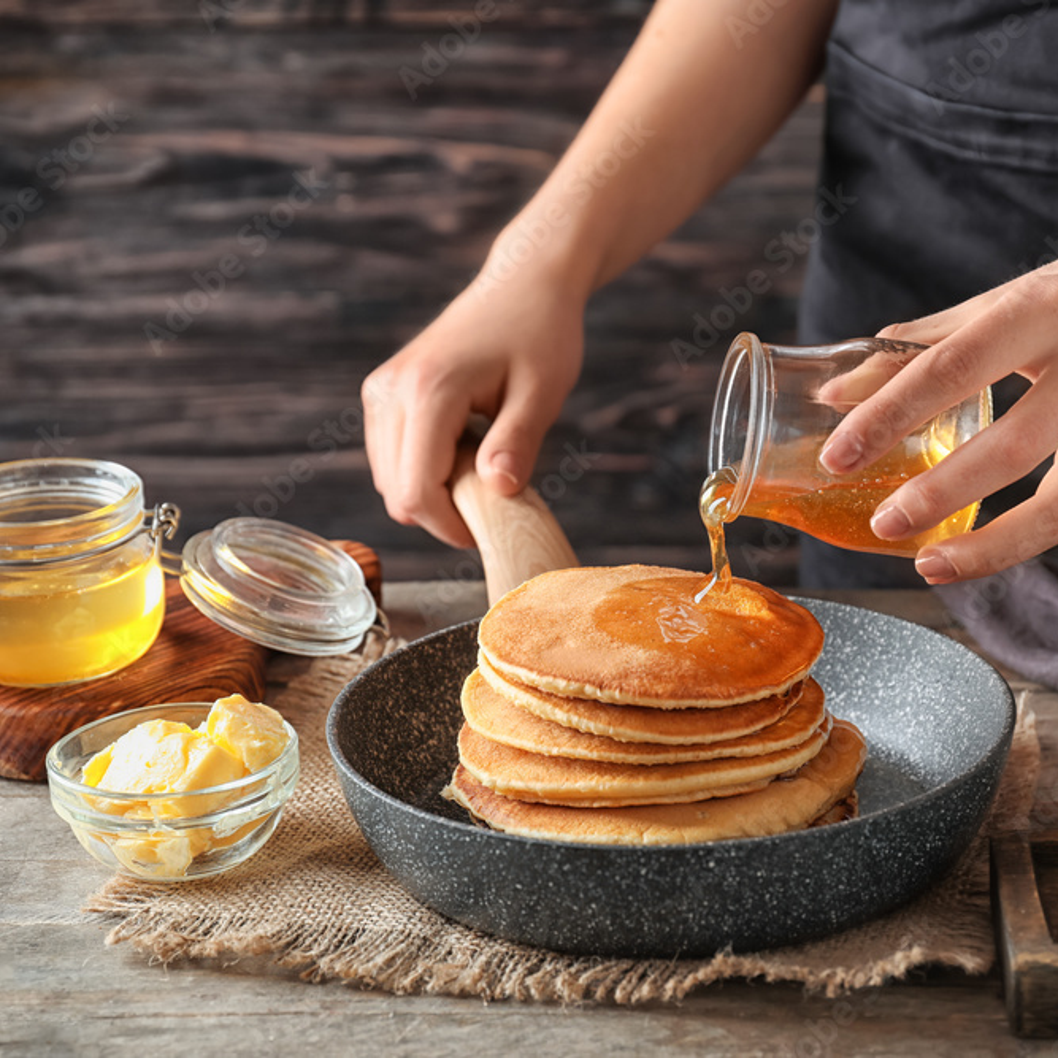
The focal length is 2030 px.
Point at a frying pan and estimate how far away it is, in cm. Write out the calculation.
Pixel: (700, 882)
Endpoints: (338, 773), (990, 797)
Span in the image = √((990 - 338)² + (797 - 773)²) = 652 px
Physical span ≈ 21.8 cm
Distance = focal length × physical span / span in the image = 2030 × 21.8 / 652 = 67.9 cm
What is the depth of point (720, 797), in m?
0.706
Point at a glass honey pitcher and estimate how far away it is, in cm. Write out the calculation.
Pixel: (797, 432)
Endpoints: (714, 419), (977, 505)
Span in the image = √((977 - 714)² + (505 - 419)²) = 277 px
Physical span ≈ 10.1 cm
Distance = focal length × physical span / span in the image = 2030 × 10.1 / 277 = 74.0 cm
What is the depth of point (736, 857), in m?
0.645
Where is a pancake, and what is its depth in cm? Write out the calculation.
Pixel: (682, 819)
Endpoints: (448, 797), (854, 787)
Span in the image = √((854 - 448)² + (797 - 787)²) = 406 px
Physical span ≈ 14.1 cm
Distance = focal length × physical span / span in the image = 2030 × 14.1 / 406 = 70.5 cm
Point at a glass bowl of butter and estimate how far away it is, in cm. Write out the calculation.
Pixel: (175, 787)
Endpoints: (54, 803), (299, 768)
Span in the image = √((299 - 54)² + (803 - 768)²) = 247 px
Physical span ≈ 8.9 cm
Distance = focal length × physical span / span in the image = 2030 × 8.9 / 247 = 73.1 cm
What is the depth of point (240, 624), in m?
0.880
